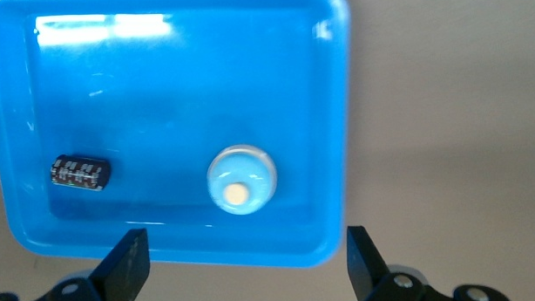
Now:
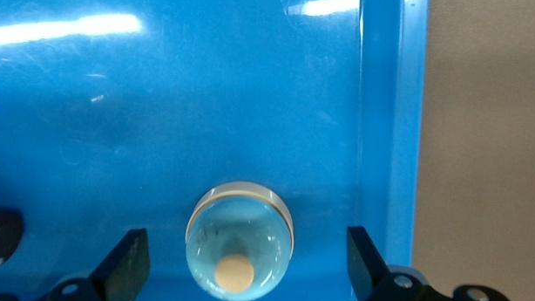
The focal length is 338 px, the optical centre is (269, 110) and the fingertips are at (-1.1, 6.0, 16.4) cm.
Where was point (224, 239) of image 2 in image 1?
[231, 175]
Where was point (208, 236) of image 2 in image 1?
[222, 173]
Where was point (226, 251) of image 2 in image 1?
[232, 182]
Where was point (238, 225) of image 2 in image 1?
[241, 168]
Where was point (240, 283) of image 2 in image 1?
[240, 200]
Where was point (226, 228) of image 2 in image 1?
[233, 169]
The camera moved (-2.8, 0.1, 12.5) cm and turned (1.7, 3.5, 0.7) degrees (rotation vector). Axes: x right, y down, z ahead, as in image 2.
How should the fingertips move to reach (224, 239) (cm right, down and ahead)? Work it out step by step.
Match in image 1: (231, 175)
Lens distortion: small
Without the rotation = (231, 175) rotated by (-1.7, -3.5, -0.7) degrees = (210, 187)
Shift in y = 187 - 239 = -52 px
Pixels from centre = 187 - 110 = 77 px
Depth = (focal length · move down - pixels from centre · move ahead) / shift = (338 · 0.1 - 77 · 12.5) / (-52) = (33.8 - 962.5) / (-52) = -928.7 / (-52) = 17.9 cm
Right of the camera = (x - centre x) · depth / focal length = (224 - 269) · 17.9 / 338 = -2.4 cm
Down from the camera = (y - centre y) · depth / focal length = (239 - 110) · 17.9 / 338 = 6.8 cm
Offset = (right, down, depth) - fingertips = (-2.4, 6.8, 17.9) - (-1.1, 6.0, 16.4) = (-1.3, 0.8, 1.5) cm
Is that point where the fingertips would close? maybe
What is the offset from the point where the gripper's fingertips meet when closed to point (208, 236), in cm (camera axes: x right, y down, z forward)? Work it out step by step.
Match in image 1: (222, 173)
Lens distortion: small
Without the rotation = (222, 173) rotated by (-1.7, -3.5, -0.7) degrees = (201, 185)
Shift in y = 185 - 236 = -51 px
Pixels from centre = 185 - 110 = 75 px
Depth = (focal length · move down - pixels from centre · move ahead) / shift = (338 · 0.1 - 75 · 12.5) / (-51) = (33.8 - 937.5) / (-51) = -903.7 / (-51) = 17.7 cm
Right of the camera = (x - centre x) · depth / focal length = (208 - 269) · 17.7 / 338 = -3.2 cm
Down from the camera = (y - centre y) · depth / focal length = (236 - 110) · 17.7 / 338 = 6.6 cm
Offset = (right, down, depth) - fingertips = (-3.2, 6.6, 17.7) - (-1.1, 6.0, 16.4) = (-2.1, 0.6, 1.3) cm
Is that point where the fingertips would close? maybe
